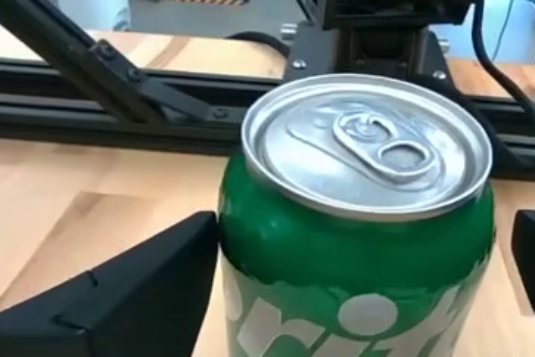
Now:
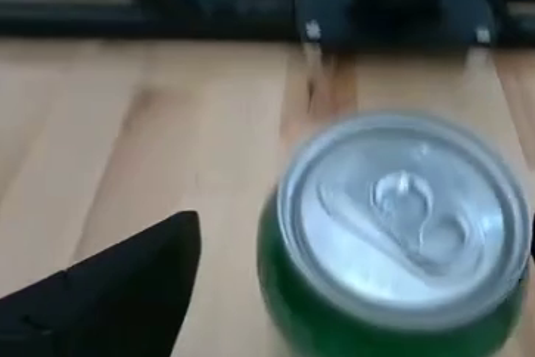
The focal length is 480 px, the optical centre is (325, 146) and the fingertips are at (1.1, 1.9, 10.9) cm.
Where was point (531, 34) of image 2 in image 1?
[520, 158]
